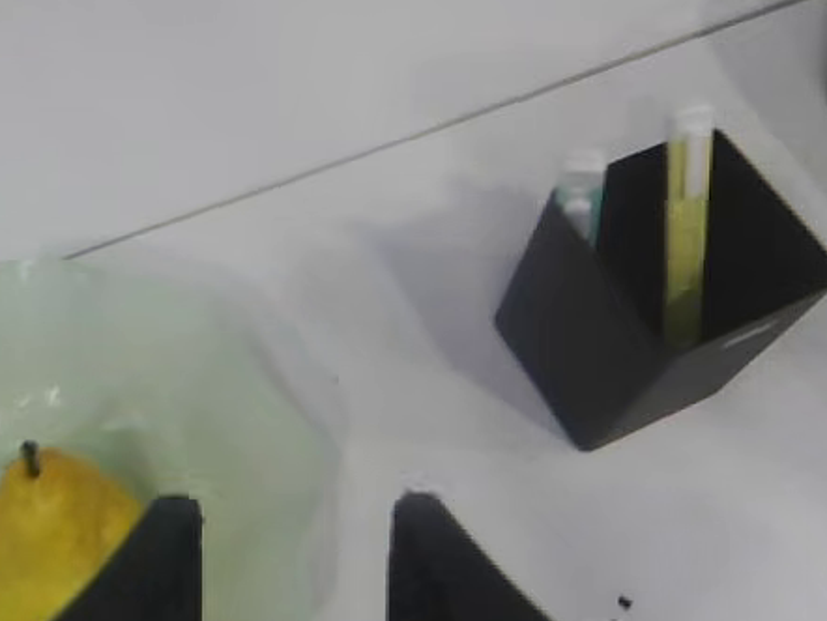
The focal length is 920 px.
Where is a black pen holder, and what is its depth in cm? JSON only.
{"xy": [580, 311], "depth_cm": 34.4}
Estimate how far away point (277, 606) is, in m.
0.366
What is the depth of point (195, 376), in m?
0.377
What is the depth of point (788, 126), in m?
0.479
